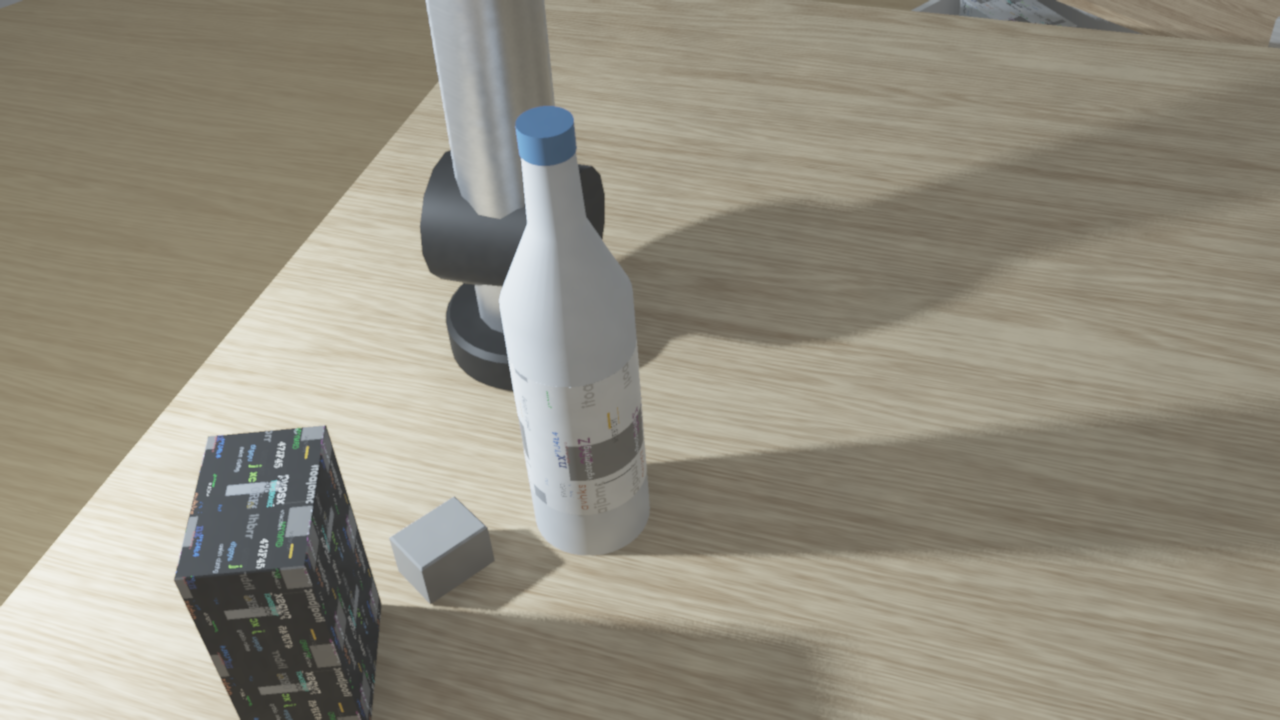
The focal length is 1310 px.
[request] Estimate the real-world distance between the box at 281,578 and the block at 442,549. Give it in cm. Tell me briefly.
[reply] They're about 17.0cm apart.
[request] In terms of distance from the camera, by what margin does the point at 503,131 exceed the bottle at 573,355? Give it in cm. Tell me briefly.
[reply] 11.3cm, approximately.
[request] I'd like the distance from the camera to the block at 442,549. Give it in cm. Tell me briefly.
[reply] Approximately 80.7cm.
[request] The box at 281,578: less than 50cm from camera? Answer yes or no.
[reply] no
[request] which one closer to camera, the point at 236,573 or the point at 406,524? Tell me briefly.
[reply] The point at 236,573 is nearer.
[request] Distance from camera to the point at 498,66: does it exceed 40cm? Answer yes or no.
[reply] yes
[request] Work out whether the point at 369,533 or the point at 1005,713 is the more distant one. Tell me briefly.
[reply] The more distant is the point at 369,533.
